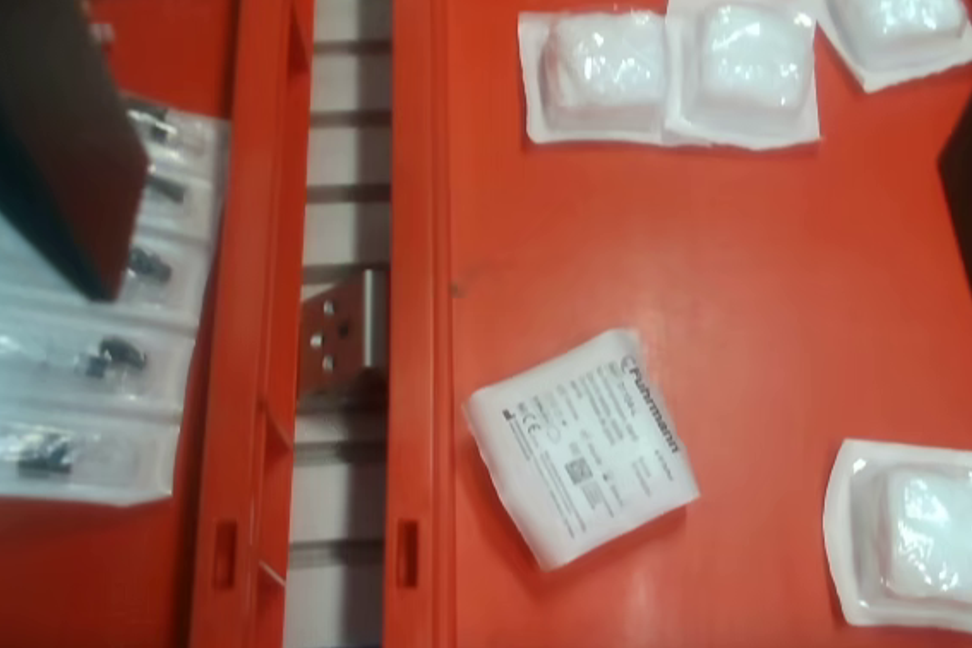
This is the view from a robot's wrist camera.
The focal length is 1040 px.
For a two-finger grasp, how wide is the small white printed bandage packet at pixel column 578, row 444?
Answer: Close to 7.1 centimeters.
Estimate how far from the lens the small white printed bandage packet at pixel column 578, row 444 is.
Answer: Close to 38.7 centimeters.
